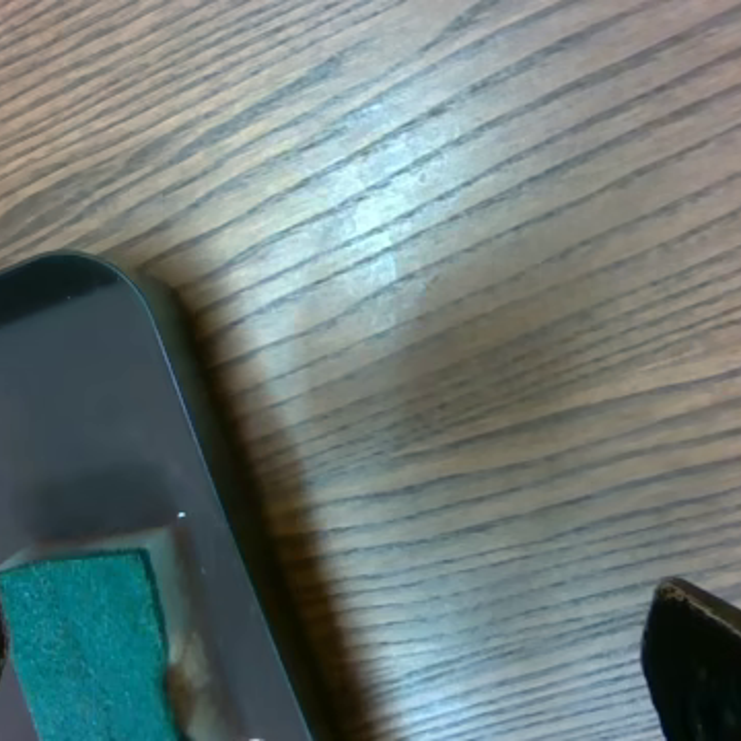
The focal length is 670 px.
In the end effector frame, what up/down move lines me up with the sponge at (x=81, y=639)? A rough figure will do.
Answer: down: 9 cm
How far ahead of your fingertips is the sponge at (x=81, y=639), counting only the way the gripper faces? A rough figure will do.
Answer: ~8 cm
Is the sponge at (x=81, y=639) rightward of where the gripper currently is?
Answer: no
